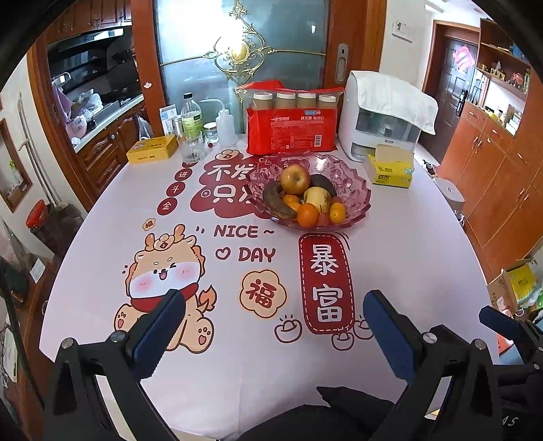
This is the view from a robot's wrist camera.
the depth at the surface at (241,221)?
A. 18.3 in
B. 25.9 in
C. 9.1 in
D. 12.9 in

A.

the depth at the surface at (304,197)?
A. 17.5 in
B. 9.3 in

A.

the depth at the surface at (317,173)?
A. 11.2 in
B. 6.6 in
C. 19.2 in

C.

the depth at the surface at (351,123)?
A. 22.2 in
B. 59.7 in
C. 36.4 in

A.

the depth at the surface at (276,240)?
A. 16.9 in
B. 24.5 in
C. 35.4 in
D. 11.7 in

A.

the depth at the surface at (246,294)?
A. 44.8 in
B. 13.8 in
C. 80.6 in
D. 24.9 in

B.

